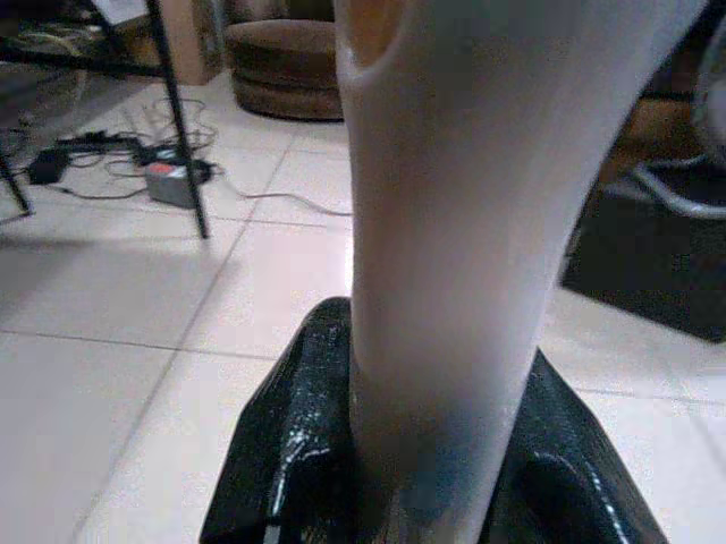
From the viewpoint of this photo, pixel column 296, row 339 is 3in away.
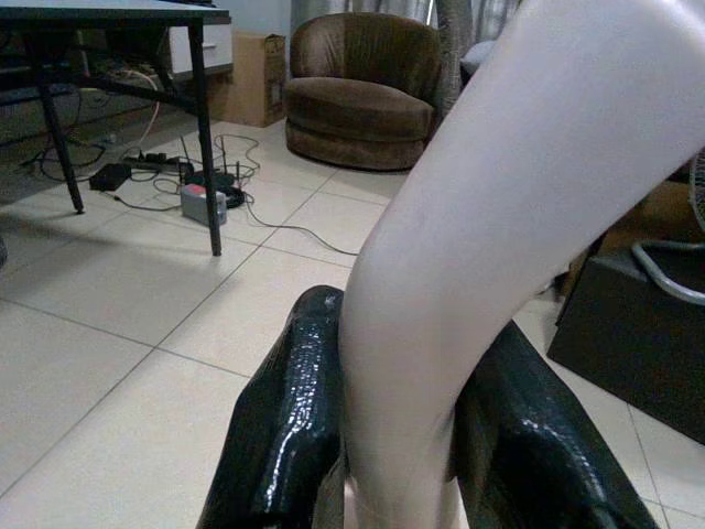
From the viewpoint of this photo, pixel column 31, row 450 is 30in away.
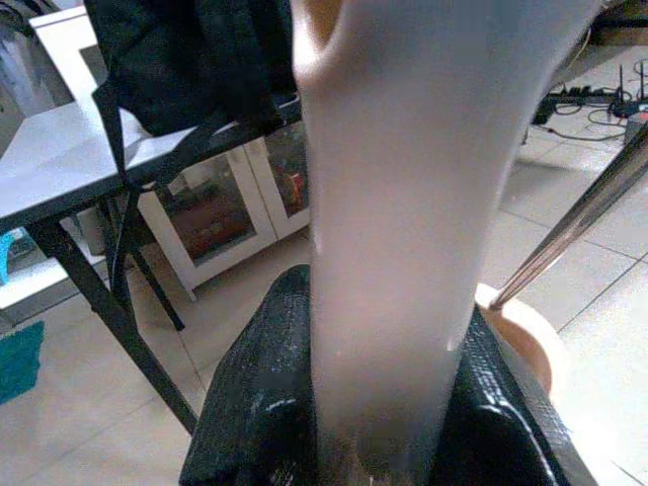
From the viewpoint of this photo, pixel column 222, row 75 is 15in away.
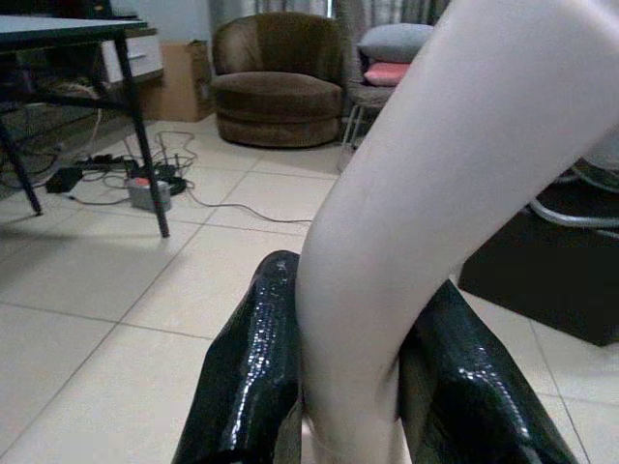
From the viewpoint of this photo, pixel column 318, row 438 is 3in away.
